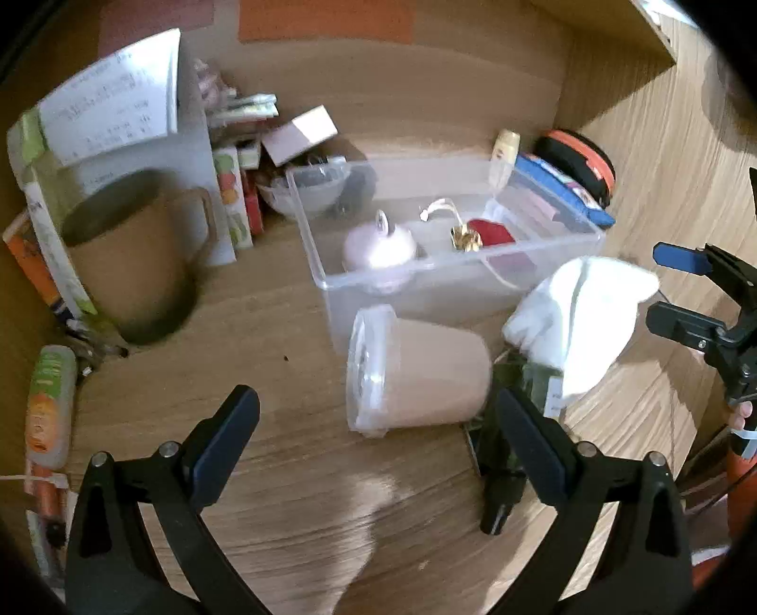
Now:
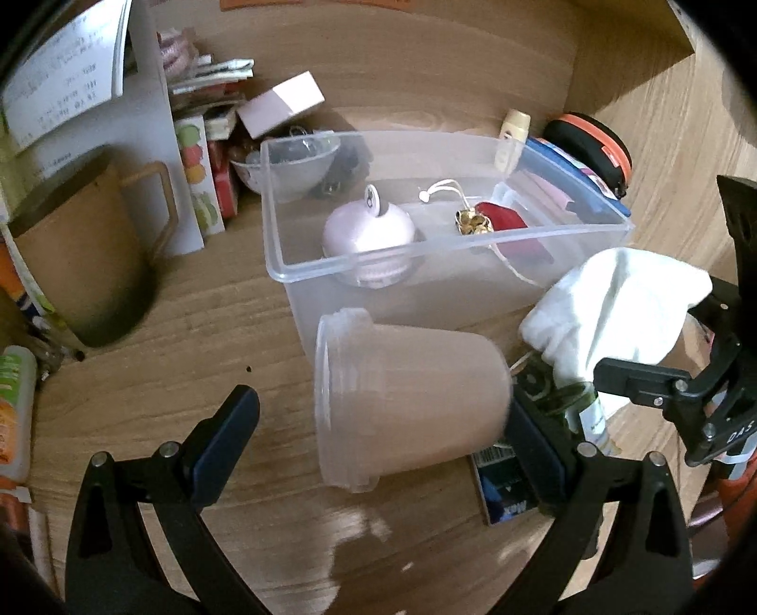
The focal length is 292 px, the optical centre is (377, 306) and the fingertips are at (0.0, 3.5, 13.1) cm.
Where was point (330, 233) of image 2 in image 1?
[349, 251]
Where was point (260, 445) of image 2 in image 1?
[297, 416]
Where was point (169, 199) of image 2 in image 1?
[209, 220]
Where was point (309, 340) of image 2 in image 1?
[337, 333]
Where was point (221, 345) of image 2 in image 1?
[260, 340]
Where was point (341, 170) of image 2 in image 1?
[352, 192]
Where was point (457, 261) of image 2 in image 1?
[452, 272]
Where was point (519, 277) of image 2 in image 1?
[504, 283]
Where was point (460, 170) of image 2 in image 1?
[456, 188]
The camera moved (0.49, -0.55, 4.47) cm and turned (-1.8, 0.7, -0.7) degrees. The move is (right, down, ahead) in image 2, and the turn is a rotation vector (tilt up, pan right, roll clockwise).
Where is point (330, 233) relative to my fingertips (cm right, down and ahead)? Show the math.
In image 1: (349, 251)
Lens distortion: small
Corrected for the turn = (349, 251) rotated by (1.8, -0.7, 0.7) degrees = (346, 241)
Disparity in x = 346 - 330 = 16 px
Pixels from centre = 346 - 377 = -31 px
Depth = (focal length · move right - pixels from centre · move ahead) / disparity = (292 · 0.49 - (-31) · 4.47) / 16 = (143.08 - (-138.57)) / 16 = 281.65 / 16 = 17.6 cm
Right of the camera ≈ -3.0 cm
Down from the camera ≈ -4.5 cm
From the fingertips = (right, down, depth) - fingertips = (-3.0, -4.5, 17.6) - (0.0, 3.5, 13.1) = (-3.0, -8.0, 4.5) cm
Would the fingertips close on that exact spot? no
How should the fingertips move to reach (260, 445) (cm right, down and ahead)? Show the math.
In image 1: (297, 416)
Lens distortion: too large to triangulate
Depth ≈ 11.9 cm
Right of the camera ≈ -5.6 cm
Down from the camera ≈ 6.6 cm
From the fingertips = (right, down, depth) - fingertips = (-5.6, 6.6, 11.9) - (0.0, 3.5, 13.1) = (-5.6, 3.1, -1.2) cm
Would the fingertips close on that exact spot? no
